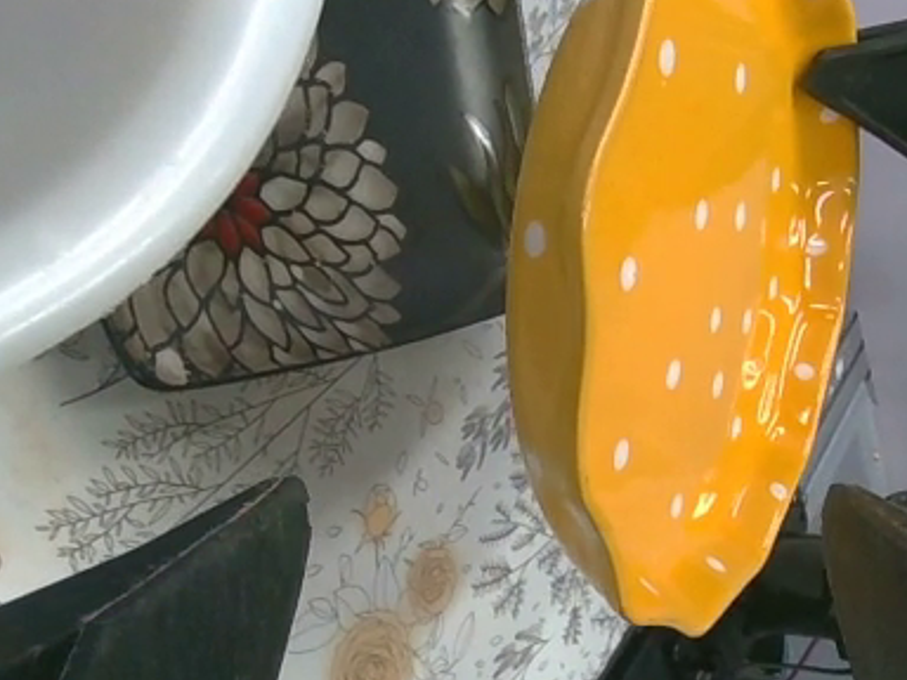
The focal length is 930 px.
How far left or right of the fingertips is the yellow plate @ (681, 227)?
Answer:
right: 2.8 centimetres
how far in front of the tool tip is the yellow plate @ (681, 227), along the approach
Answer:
9.7 centimetres
